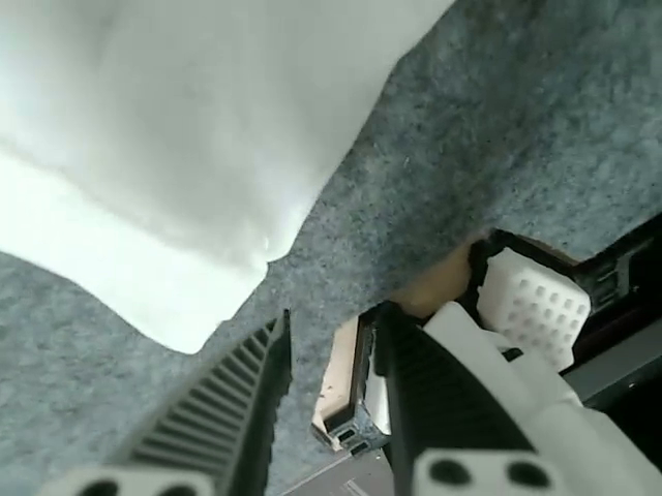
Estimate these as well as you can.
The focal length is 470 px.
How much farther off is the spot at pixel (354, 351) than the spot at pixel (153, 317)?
5.1 cm
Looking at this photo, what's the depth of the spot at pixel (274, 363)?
10.8 cm
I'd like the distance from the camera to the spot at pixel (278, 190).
14.1 cm
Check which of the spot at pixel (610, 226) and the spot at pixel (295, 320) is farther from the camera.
the spot at pixel (610, 226)
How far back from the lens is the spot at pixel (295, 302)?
16.6 cm
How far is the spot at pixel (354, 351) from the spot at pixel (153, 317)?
8.8 cm
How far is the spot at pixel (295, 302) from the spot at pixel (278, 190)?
4.5 cm
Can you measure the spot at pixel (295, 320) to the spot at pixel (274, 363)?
6.3 cm
